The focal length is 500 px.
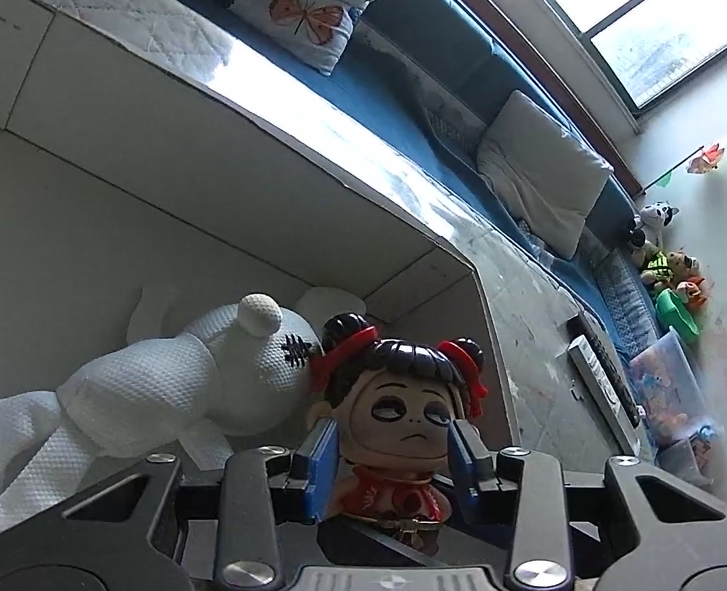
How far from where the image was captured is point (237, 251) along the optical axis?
0.242 metres

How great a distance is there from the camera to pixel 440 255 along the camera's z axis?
25.9 centimetres

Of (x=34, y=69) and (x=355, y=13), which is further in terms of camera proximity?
(x=355, y=13)

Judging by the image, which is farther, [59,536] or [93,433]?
[93,433]

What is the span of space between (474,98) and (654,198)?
1.298 m

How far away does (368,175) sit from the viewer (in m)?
0.397

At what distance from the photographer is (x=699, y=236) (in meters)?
2.029

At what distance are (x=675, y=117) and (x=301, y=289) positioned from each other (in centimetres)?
300.0

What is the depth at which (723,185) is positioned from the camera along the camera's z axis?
1991mm

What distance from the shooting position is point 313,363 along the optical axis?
0.582 feet

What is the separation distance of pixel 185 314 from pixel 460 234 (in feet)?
1.039

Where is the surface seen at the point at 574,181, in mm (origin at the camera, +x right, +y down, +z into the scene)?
(823, -456, 1817)

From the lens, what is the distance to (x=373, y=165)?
41.2 centimetres

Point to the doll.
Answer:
(400, 416)

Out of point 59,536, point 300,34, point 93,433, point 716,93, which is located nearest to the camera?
point 59,536

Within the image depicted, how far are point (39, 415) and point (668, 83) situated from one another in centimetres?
331.2

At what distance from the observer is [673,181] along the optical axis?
225.6cm

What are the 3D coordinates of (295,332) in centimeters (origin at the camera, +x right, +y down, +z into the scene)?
(-2.4, 1.3, 17.6)
